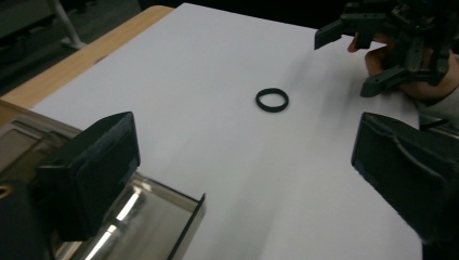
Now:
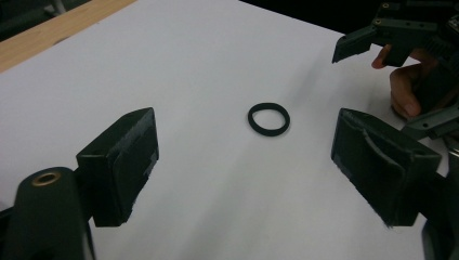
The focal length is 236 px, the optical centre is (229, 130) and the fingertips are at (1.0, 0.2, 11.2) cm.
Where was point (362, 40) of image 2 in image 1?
[333, 31]
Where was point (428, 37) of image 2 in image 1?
[380, 23]
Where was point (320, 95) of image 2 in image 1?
[312, 79]
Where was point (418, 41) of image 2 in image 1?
[375, 27]
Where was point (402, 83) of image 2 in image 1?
[374, 62]
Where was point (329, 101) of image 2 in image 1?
[320, 82]
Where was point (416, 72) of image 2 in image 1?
[383, 52]
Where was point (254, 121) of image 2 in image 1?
[261, 102]
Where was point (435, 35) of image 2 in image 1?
[385, 21]
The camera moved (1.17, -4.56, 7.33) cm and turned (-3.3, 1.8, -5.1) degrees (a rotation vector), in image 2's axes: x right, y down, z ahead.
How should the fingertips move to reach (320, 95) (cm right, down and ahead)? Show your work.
In image 1: (312, 79)
Lens distortion: small
With the camera's turn undone = (312, 79) rotated by (3.3, -1.8, 5.1) degrees = (310, 73)
Shift in y = 73 − 95 = -22 px
Pixels from centre = 73 − 130 = -57 px
Depth = (focal length × move down − pixels from centre × move ahead) ÷ shift = (236 × (-4.56) − (-57) × 7.33) ÷ (-22) = (-1076.16 − (-417.81)) ÷ (-22) = -658.35 ÷ (-22) = 29.9 cm
Right of the camera = (x − centre x) × depth ÷ focal length = (320 − 229) × 29.9 ÷ 236 = 11.5 cm
Down from the camera = (y − centre y) × depth ÷ focal length = (95 − 130) × 29.9 ÷ 236 = -4.4 cm
From the fingertips = (right, down, depth) − fingertips = (11.5, -4.4, 29.9) − (1.0, 0.2, 11.2) = (10.5, -4.6, 18.7) cm
Between the fingers? no
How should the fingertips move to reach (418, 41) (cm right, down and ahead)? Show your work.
In image 1: (375, 27)
Lens distortion: small
With the camera's turn undone = (375, 27) rotated by (3.3, -1.8, 5.1) degrees = (378, 26)
Shift in x = 378 − 418 = -40 px
Pixels from centre = 378 − 229 = 149 px
Depth = (focal length × move right − pixels from centre × move ahead) ÷ shift = (236 × 1.17 − 149 × 7.33) ÷ (-40) = (276.12 − 1092.17) ÷ (-40) = -816.05 ÷ (-40) = 20.4 cm
Right of the camera ≈ 16.5 cm
Down from the camera ≈ -7.7 cm
From the fingertips = (right, down, depth) − fingertips = (16.5, -7.7, 20.4) − (1.0, 0.2, 11.2) = (15.5, -7.9, 9.2) cm
Between the fingers? no
